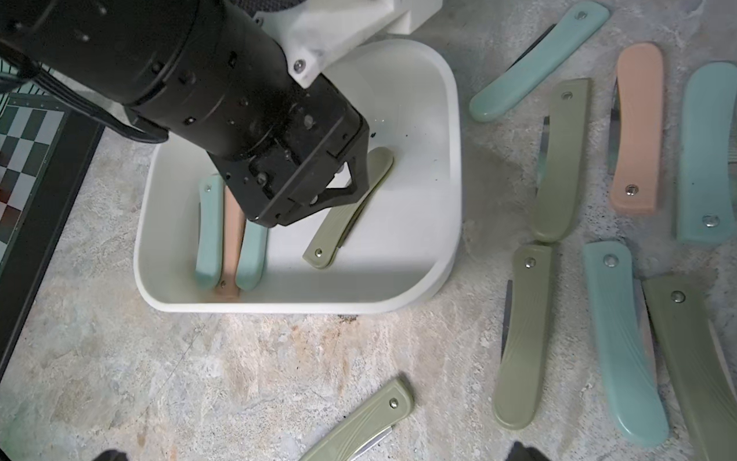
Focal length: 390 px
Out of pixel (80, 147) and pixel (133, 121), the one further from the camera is pixel (80, 147).
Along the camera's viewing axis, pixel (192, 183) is 0.335 m out.
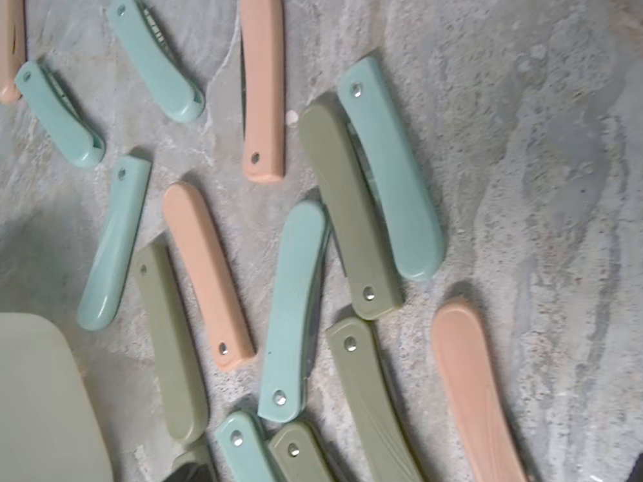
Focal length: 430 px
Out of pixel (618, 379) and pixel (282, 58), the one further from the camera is pixel (282, 58).
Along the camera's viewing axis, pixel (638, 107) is 0.142 m out.
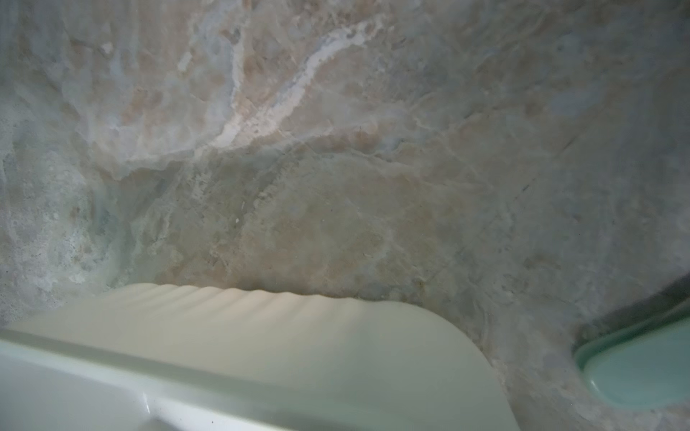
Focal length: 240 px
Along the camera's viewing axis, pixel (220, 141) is 0.115 m out.
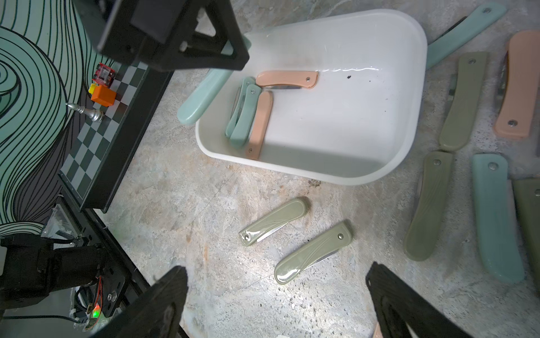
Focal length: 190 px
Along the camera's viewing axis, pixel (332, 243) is 0.205 m out.
